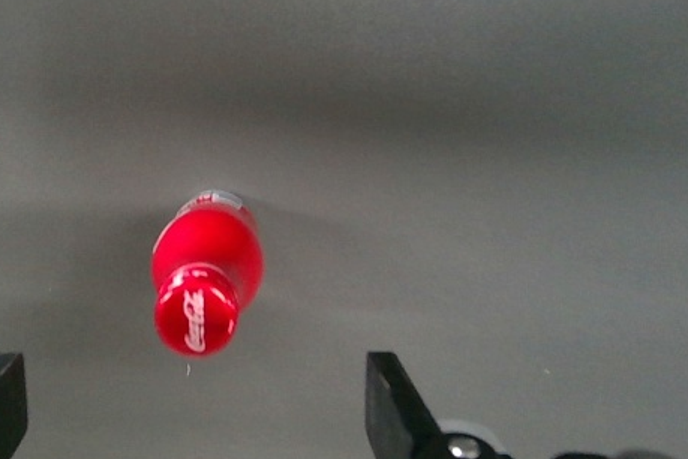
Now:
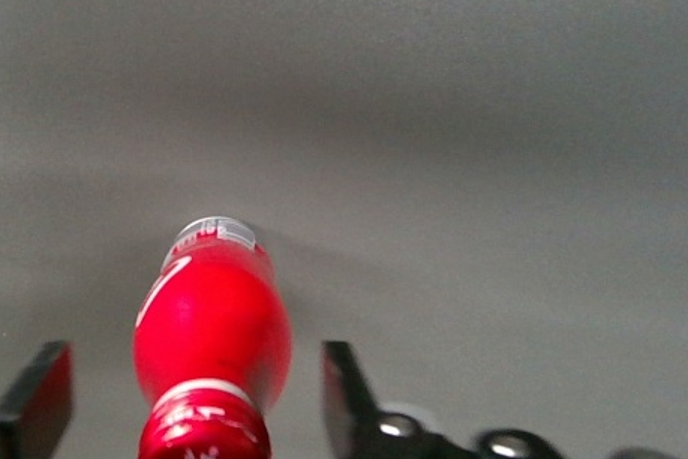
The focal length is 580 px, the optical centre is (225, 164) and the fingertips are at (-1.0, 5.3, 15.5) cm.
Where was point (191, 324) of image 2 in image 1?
[189, 239]
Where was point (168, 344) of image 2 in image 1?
[175, 250]
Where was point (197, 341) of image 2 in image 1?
[193, 246]
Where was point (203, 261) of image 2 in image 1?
[198, 210]
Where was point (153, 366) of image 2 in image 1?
[165, 262]
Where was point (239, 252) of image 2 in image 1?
[227, 208]
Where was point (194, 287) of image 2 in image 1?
[192, 223]
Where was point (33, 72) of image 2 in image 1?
[65, 82]
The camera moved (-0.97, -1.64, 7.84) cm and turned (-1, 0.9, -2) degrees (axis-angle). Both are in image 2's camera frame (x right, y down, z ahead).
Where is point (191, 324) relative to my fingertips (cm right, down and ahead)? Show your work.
Same point in image 1: (189, 239)
Lens distortion: small
With the camera's turn undone = (189, 239) rotated by (1, -0.9, 2) degrees = (178, 227)
Shift in y = 227 - 324 = -97 px
Pixels from centre = 227 - 164 = 63 px
Depth = (focal length · move down - pixels from centre · move ahead) / shift = (580 · (-1.64) - 63 · 7.84) / (-97) = (-951.2 - 493.92) / (-97) = -1445.12 / (-97) = 14.9 cm
Right of the camera = (x - centre x) · depth / focal length = (191 - 225) · 14.9 / 580 = -0.9 cm
Down from the camera = (y - centre y) · depth / focal length = (324 - 164) · 14.9 / 580 = 4.1 cm
Offset = (right, down, depth) - fingertips = (-0.9, 4.1, 14.9) - (-1.0, 5.3, 15.5) = (0.1, -1.2, -0.6) cm
Would closing now pinch that exact spot? maybe
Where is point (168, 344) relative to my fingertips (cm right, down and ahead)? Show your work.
Same point in image 1: (175, 250)
Lens distortion: small
With the camera's turn undone = (175, 250) rotated by (1, -0.9, 2) degrees = (163, 238)
Shift in y = 238 - 344 = -106 px
Pixels from centre = 238 - 164 = 74 px
Depth = (focal length · move down - pixels from centre · move ahead) / shift = (580 · (-1.64) - 74 · 7.84) / (-106) = (-951.2 - 580.16) / (-106) = -1531.36 / (-106) = 14.4 cm
Right of the camera = (x - centre x) · depth / focal length = (168 - 225) · 14.4 / 580 = -1.4 cm
Down from the camera = (y - centre y) · depth / focal length = (344 - 164) · 14.4 / 580 = 4.5 cm
Offset = (right, down, depth) - fingertips = (-1.4, 4.5, 14.4) - (-1.0, 5.3, 15.5) = (-0.4, -0.8, -1.1) cm
Would closing now pinch that exact spot? yes
